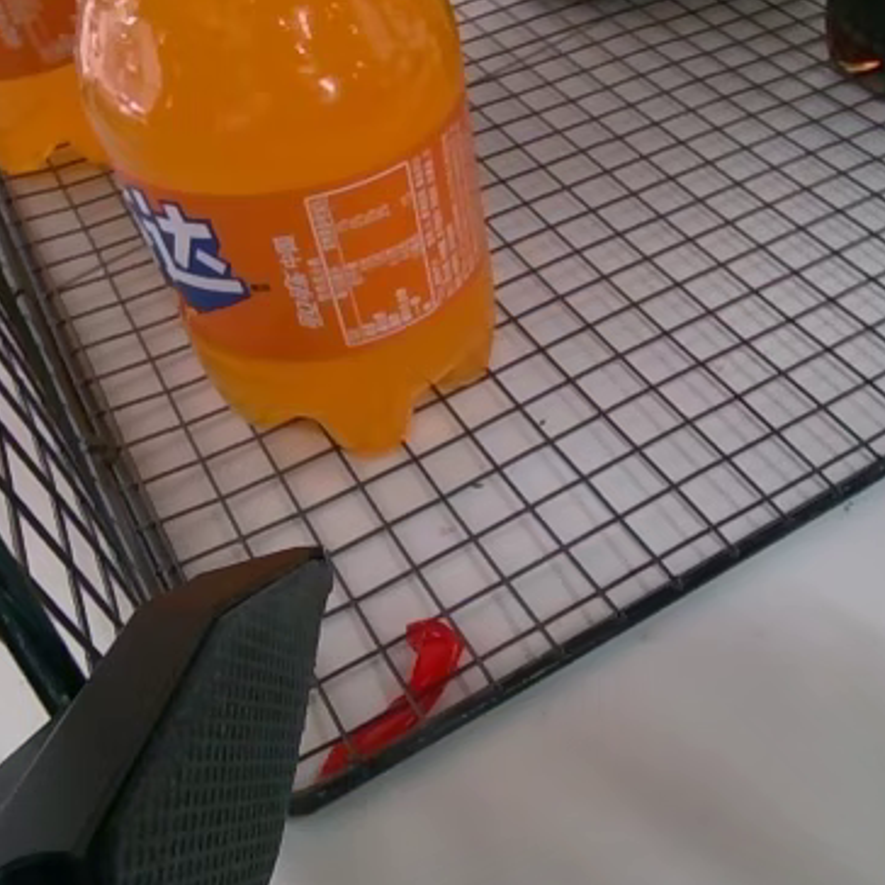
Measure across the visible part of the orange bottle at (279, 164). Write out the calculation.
True size ≈ 5.9 cm
Edges: (125, 191), (470, 132)
Size in the image = √((470 - 125)² + (191 - 132)²) = 350 px
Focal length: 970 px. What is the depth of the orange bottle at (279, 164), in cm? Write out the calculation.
Distance from the camera = focal length · true size / size in the image = 970 · 5.9 / 350 = 16.4 cm
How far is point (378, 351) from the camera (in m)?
0.182
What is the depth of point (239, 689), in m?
0.079
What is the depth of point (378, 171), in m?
0.158
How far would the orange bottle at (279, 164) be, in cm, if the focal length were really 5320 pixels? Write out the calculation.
Distance from the camera = focal length · true size / size in the image = 5320 · 5.9 / 350 = 89.7 cm
